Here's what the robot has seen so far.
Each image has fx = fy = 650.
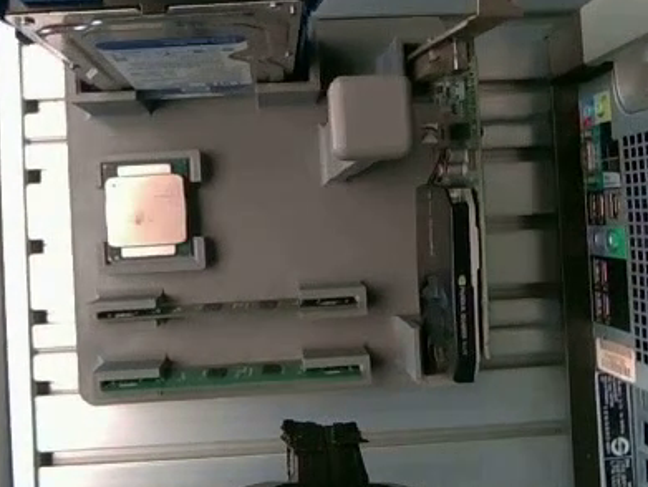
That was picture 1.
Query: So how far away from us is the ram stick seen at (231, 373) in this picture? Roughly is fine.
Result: Around 352mm
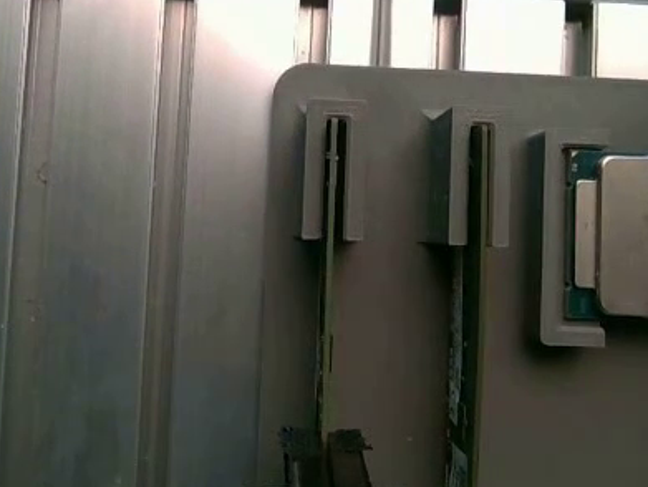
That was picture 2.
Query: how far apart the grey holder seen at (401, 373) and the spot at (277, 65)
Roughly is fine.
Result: Around 95mm
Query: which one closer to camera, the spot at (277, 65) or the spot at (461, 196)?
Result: The spot at (461, 196)
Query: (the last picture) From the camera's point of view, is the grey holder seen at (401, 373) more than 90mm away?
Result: Yes
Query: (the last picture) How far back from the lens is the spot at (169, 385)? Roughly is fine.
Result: Around 189mm
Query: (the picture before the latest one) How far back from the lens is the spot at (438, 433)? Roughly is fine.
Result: Around 381mm
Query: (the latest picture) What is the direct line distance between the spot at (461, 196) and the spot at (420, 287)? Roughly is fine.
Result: Around 34mm
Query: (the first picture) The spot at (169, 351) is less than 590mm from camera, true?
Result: Yes
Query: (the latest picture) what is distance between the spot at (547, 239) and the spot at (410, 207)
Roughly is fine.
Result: Around 38mm
